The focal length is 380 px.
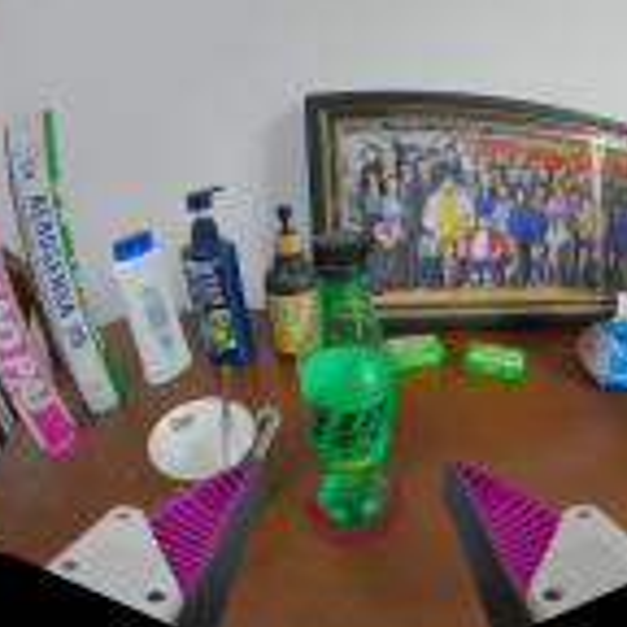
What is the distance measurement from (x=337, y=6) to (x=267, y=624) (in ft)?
2.431

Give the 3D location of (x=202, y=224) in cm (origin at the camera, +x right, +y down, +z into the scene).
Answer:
(-14.0, -11.1, 45.4)

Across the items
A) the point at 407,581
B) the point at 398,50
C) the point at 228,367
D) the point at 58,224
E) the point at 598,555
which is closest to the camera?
the point at 598,555

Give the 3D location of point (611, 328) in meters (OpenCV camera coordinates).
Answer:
(0.375, 0.018, 0.374)

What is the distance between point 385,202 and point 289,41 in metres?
0.299

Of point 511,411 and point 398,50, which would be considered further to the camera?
point 398,50

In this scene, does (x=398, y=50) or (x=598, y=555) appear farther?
(x=398, y=50)

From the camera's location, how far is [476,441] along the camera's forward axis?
36.4 centimetres

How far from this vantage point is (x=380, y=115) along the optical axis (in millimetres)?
472

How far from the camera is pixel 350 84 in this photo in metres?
0.497

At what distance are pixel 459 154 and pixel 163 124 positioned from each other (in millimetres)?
474

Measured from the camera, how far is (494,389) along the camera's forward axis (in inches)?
17.04

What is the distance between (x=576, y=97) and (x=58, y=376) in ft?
3.300

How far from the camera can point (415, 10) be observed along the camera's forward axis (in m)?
0.423

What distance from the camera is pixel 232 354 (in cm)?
52.3

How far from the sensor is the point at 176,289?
0.696m

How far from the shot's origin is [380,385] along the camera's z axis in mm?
222

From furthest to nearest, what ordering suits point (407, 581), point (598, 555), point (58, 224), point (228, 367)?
point (58, 224)
point (228, 367)
point (407, 581)
point (598, 555)

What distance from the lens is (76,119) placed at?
540 millimetres

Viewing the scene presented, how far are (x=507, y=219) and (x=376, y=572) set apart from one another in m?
0.489

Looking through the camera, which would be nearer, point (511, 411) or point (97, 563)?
point (97, 563)

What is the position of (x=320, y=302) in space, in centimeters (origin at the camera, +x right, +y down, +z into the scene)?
(0.4, -0.6, 21.6)

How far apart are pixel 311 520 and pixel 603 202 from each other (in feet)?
2.013
